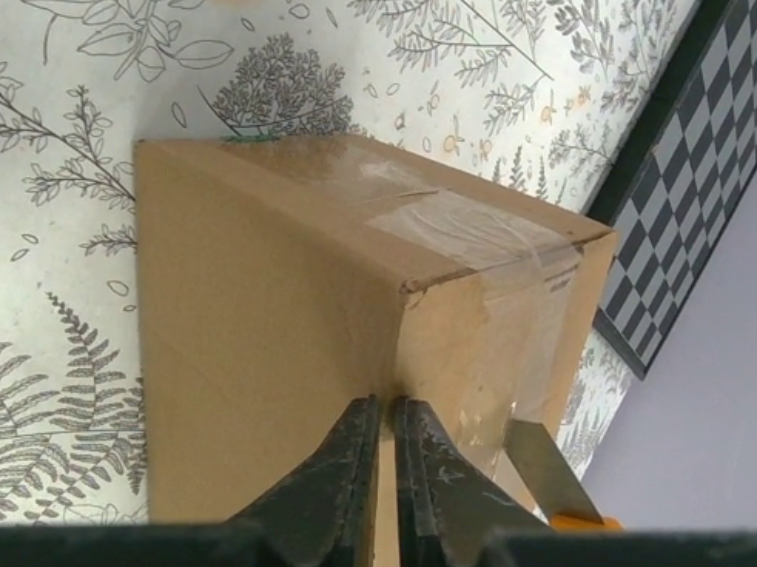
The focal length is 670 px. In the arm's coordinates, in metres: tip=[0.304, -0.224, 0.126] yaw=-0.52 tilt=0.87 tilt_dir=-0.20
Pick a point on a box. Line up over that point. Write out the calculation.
Box: at (355, 273)
Spot straight below the gripper: (277, 335)
Offset right in the picture ≈ 0.002 m
Offset up in the picture ≈ 0.028 m
Picture right, in the arm's axes = (cos(yaw), sin(yaw)) = (cos(-0.52), sin(-0.52)) = (0.868, -0.497)
Picture up, in the arm's axes = (-sin(yaw), cos(yaw)) = (0.497, 0.868)
Move = offset right · picture right + offset up · picture up = 0.002 · (0.868, -0.497) + 0.028 · (0.497, 0.868) = (0.016, 0.023) m
Goal = tip + move = (0.304, -0.224) + (0.016, 0.023) = (0.320, -0.201) m
Distance to move = √(0.016² + 0.023²) = 0.028 m
Already lined up (within 0.02 m)? 0.028 ≥ 0.02, so no
